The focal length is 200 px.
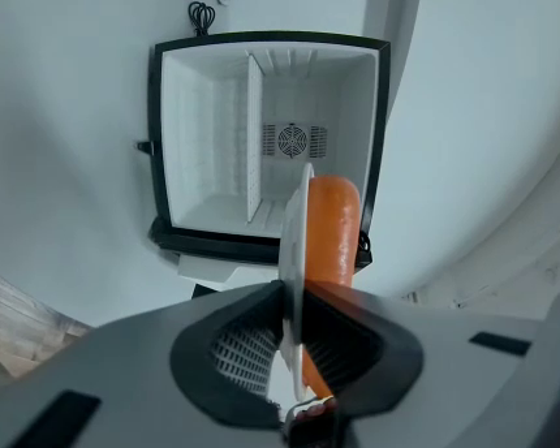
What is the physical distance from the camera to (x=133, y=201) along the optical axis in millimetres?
352

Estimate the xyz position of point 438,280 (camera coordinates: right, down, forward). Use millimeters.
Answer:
(2111, 867, 2247)

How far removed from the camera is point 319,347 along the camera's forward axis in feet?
0.34

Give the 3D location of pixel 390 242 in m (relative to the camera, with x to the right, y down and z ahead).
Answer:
(0.949, 0.193, 1.591)

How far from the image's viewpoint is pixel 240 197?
0.59 m

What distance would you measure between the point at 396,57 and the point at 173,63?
2.673ft

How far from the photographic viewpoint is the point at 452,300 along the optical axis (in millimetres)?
1978

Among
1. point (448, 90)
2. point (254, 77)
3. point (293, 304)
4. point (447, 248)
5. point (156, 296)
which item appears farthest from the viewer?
point (447, 248)

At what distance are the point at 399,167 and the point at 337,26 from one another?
0.79m

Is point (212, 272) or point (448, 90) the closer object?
point (212, 272)

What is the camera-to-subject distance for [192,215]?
1.540ft

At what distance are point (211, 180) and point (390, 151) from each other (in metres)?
0.88

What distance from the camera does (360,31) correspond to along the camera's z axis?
47.6cm

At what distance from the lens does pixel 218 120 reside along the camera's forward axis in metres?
0.51

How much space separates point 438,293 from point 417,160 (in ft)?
7.61

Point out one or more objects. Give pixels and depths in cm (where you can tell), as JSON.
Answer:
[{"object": "fridge", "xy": [259, 150]}, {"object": "plate", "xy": [296, 219]}, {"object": "carrot", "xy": [335, 228], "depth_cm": 12.1}]

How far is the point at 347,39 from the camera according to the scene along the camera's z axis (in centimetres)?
23.8
